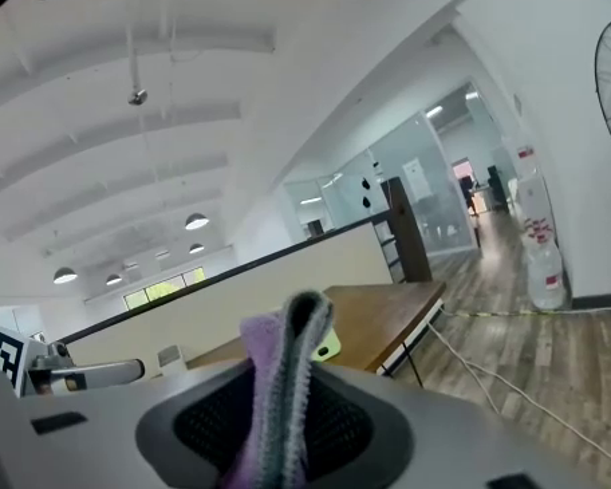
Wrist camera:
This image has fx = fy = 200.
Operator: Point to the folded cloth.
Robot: (282,378)
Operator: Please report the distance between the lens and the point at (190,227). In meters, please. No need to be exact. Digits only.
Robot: 3.8
